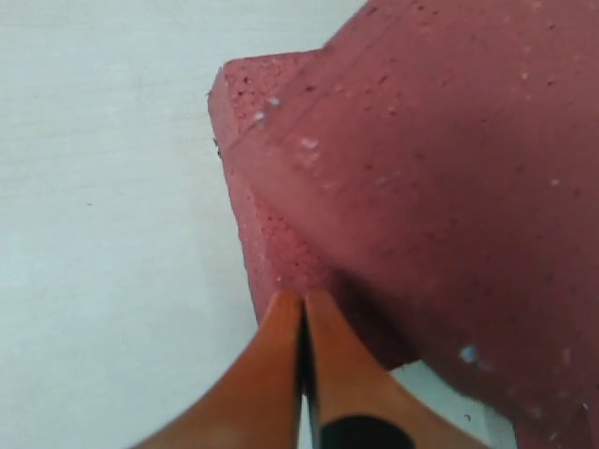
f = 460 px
Comparing the spot at column 500, row 416 with the spot at column 255, row 184, the nearer to the camera is the spot at column 255, row 184.
The depth at the spot at column 476, row 418 is 23cm.
Checking the spot at column 294, row 392 against the spot at column 189, row 158, the farther from the camera turns out to be the spot at column 189, row 158.
The distance from the camera to the spot at column 184, row 63 is 20cm.
